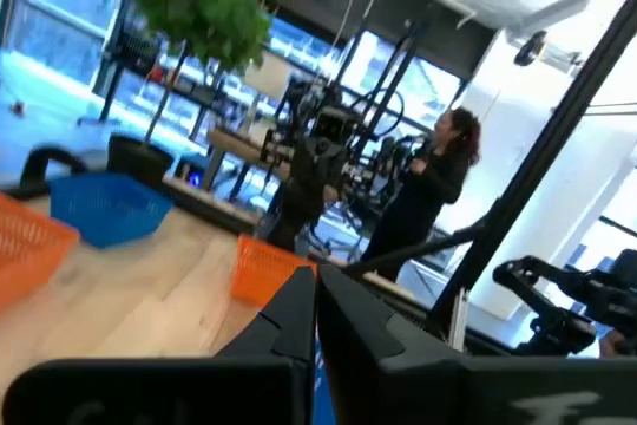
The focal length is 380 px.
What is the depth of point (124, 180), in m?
0.636
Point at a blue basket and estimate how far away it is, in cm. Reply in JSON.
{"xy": [105, 204], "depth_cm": 62.0}
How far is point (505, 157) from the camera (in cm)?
463.5
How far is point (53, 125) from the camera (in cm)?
377.4
